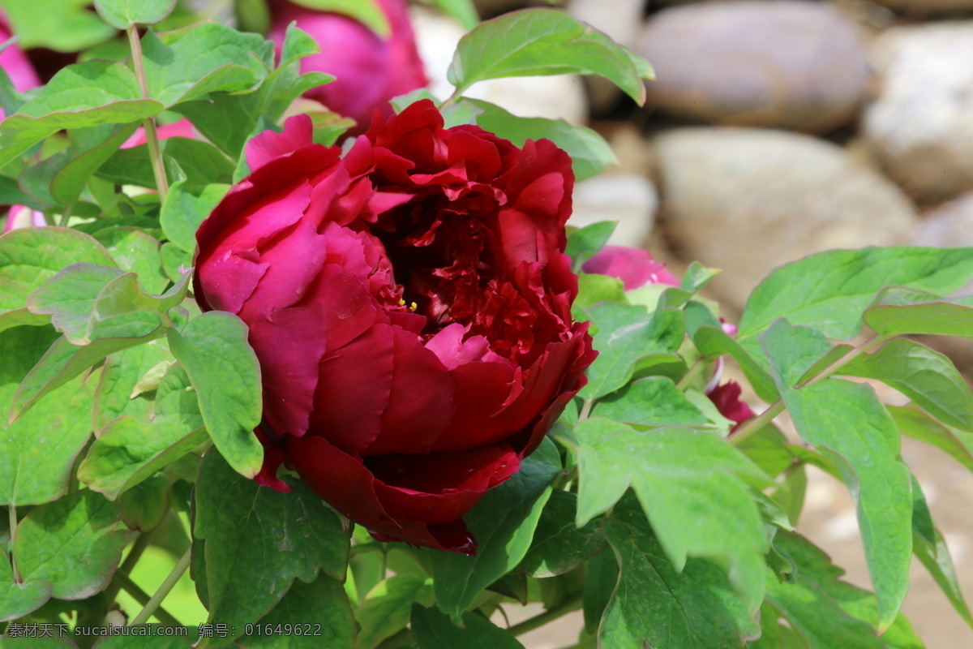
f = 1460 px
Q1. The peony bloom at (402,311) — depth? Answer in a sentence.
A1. The camera is 460 millimeters from the peony bloom at (402,311).

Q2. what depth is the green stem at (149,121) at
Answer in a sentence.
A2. It's about 526 millimeters away.

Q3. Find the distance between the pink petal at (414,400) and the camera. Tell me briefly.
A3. Close to 441 millimeters.

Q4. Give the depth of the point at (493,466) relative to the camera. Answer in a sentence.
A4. The point at (493,466) sits about 448 millimeters away.

